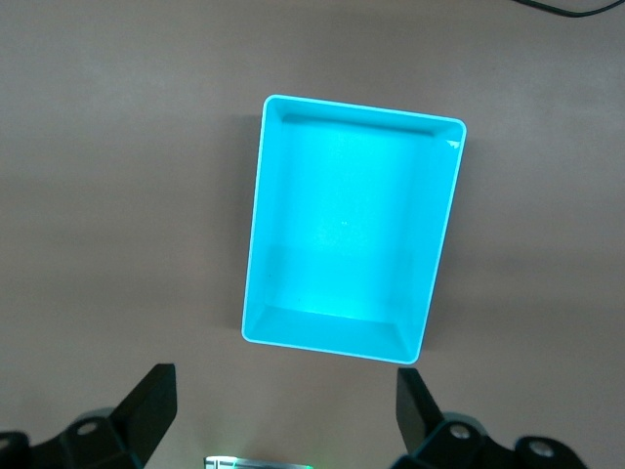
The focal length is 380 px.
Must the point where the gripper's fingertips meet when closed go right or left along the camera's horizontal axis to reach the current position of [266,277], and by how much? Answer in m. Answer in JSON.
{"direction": "left", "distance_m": 0.065}

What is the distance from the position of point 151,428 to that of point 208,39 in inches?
20.88

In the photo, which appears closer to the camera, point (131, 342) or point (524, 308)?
point (524, 308)

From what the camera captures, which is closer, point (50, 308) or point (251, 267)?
point (251, 267)

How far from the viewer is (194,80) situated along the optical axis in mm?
537

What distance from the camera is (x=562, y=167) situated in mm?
541

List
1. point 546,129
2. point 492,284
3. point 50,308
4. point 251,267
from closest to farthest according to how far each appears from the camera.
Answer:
point 251,267 < point 546,129 < point 492,284 < point 50,308

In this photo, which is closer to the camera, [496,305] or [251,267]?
[251,267]

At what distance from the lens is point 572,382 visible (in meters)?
0.61

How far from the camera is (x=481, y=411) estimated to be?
0.63 m

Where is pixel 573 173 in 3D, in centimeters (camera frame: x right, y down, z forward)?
(37.5, -9.1, 54.2)

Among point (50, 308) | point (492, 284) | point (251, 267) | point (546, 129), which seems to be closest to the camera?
point (251, 267)

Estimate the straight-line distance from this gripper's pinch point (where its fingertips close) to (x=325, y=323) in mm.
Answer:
422

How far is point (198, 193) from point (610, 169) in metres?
0.60

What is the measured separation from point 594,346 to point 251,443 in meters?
0.60

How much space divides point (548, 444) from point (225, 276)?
54.5 centimetres

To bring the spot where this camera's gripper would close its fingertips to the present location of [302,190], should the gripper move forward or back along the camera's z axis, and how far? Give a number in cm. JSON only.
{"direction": "forward", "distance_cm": 40.0}

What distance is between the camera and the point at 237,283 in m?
0.60

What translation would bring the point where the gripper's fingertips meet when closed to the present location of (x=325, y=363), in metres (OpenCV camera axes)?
(0.029, 0.153, 0.463)

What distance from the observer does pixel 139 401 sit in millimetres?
120

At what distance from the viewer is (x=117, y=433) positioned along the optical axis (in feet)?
0.36

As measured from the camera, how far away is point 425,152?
541 millimetres

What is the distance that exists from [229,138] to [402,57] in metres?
0.27

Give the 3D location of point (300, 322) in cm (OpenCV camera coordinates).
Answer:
(-2.2, 13.1, 57.1)

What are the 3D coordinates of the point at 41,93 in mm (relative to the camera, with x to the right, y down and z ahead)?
(-402, -210, 550)

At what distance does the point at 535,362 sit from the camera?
0.61 metres

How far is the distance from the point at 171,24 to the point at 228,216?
0.28m
